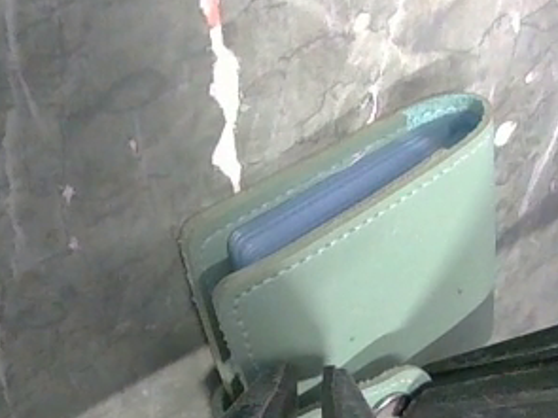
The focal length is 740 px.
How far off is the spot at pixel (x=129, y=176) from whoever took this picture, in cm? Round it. Roughly 13 centimetres from the viewpoint.
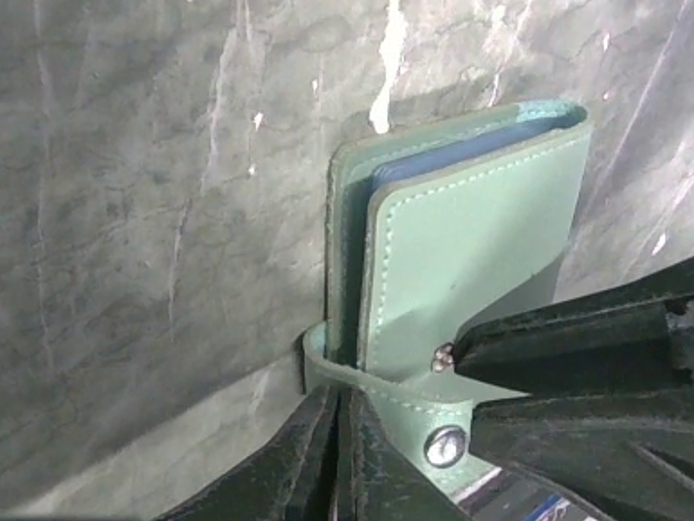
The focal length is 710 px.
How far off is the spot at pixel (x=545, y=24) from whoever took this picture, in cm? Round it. Roughly 17 centimetres from the viewpoint.
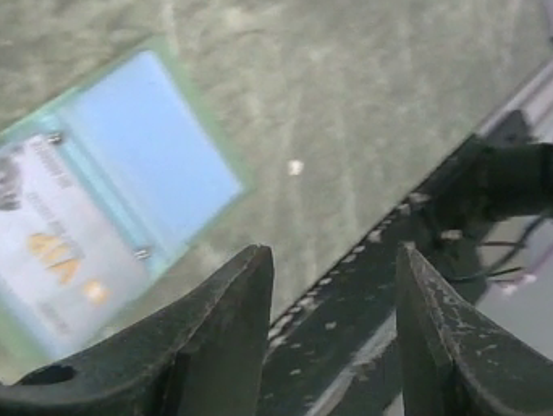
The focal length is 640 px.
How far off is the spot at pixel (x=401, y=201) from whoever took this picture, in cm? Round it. Roughly 49 centimetres from the viewpoint.
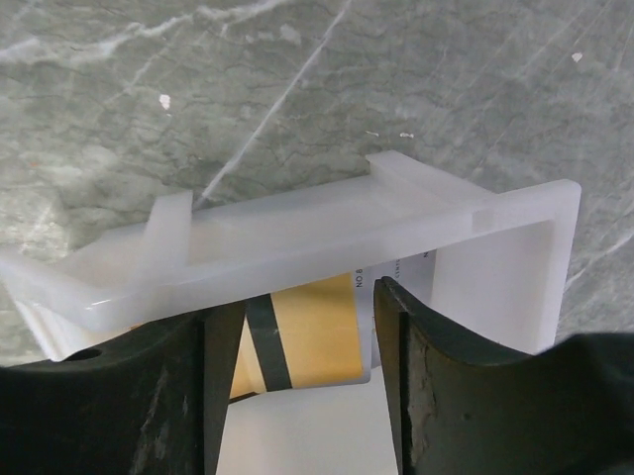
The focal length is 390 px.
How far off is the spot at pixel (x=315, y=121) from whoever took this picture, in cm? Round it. Roughly 17 centimetres from the viewpoint.
